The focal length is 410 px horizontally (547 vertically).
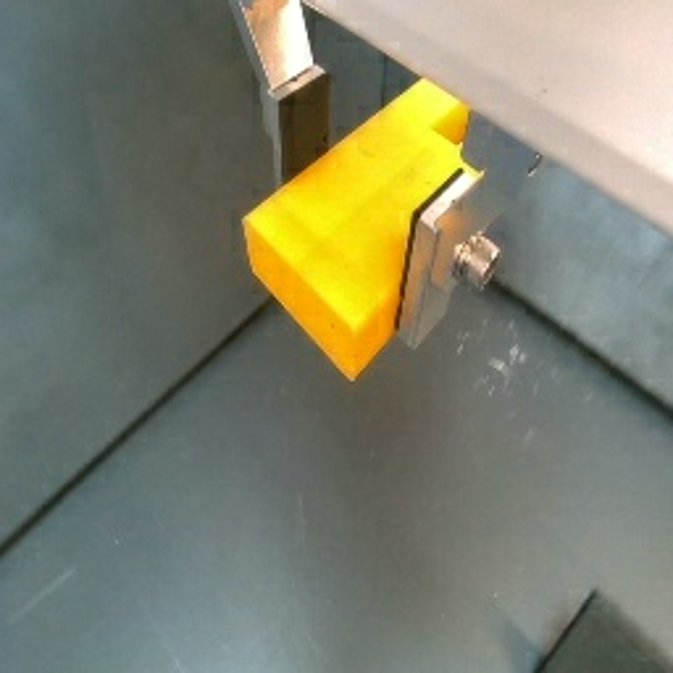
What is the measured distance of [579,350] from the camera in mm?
265

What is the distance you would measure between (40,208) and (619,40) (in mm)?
232

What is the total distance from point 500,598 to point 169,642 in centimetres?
15.5

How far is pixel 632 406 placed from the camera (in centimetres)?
24.7

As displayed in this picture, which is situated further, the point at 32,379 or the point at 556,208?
the point at 556,208

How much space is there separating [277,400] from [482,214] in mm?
161

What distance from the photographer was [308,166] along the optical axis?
155mm

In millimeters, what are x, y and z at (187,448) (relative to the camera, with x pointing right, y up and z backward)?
(-78, -46, -229)

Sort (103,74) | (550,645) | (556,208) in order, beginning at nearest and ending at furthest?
1. (550,645)
2. (103,74)
3. (556,208)

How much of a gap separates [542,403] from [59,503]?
274 mm

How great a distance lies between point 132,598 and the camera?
19.3cm

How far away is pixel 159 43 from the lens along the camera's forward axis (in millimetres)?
227

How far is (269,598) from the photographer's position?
0.194m

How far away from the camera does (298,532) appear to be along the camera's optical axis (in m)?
0.209

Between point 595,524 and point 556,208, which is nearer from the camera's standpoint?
point 595,524

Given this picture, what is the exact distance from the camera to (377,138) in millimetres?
166

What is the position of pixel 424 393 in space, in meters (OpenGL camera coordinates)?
(0.058, -0.024, -0.249)

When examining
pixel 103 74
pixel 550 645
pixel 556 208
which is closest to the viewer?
pixel 550 645

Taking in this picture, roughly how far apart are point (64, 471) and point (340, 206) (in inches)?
6.91

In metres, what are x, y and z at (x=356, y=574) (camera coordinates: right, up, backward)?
(0.013, -0.086, -0.200)

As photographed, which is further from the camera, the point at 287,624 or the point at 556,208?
the point at 556,208

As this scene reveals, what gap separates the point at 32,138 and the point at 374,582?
23.1 centimetres

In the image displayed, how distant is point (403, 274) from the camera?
0.126 metres
